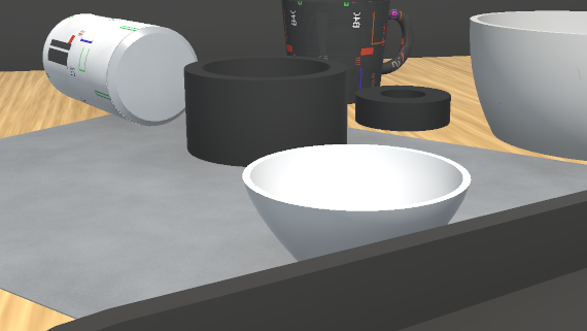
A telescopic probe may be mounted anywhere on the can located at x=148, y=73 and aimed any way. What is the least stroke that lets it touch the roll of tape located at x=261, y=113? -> 3.5cm
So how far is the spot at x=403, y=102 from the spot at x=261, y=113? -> 12.4cm
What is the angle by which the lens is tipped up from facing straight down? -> 74°
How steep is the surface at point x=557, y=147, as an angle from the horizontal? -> 63°
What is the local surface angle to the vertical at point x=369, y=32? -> 5°
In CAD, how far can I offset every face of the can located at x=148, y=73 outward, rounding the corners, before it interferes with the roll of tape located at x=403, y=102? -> 10.8cm
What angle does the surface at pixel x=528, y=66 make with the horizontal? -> 84°
